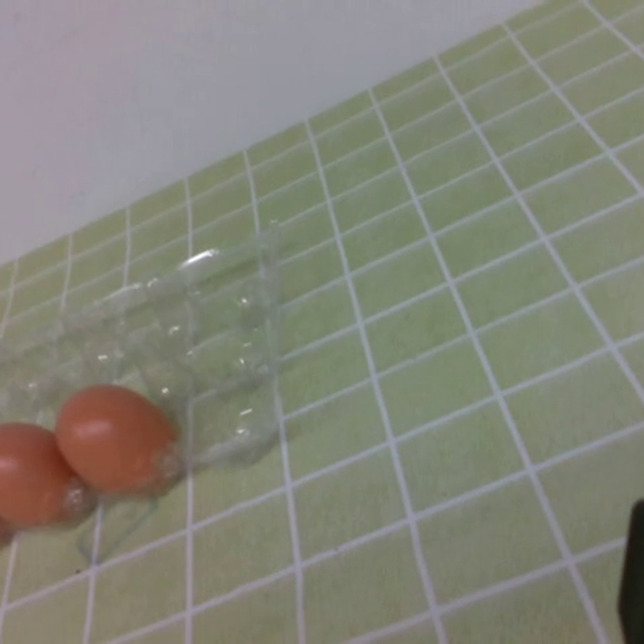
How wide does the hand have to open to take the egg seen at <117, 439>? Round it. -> About 0.05 metres.
